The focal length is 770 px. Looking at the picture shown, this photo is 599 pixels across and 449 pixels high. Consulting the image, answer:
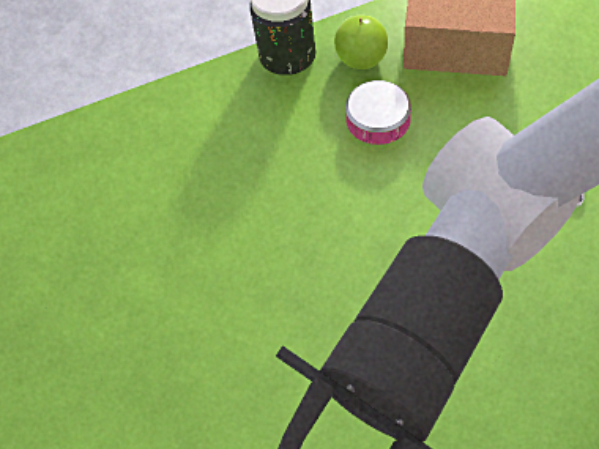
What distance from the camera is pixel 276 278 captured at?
2.969 feet

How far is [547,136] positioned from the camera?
465 mm

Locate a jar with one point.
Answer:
(282, 24)

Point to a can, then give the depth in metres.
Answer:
(379, 112), 0.973 metres

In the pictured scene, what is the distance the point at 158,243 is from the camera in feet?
3.096

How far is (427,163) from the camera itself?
0.969 meters

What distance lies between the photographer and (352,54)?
1.013 meters

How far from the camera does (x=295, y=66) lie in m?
1.045

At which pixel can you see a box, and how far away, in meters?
(459,25), 0.975 meters

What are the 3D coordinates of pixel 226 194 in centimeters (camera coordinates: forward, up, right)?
(97.1, 3.7, -9.1)

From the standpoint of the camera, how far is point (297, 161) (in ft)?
3.241

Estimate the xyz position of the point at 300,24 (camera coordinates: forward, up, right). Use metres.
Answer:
(0.986, 0.257, 0.001)

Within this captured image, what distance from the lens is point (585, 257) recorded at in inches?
34.69
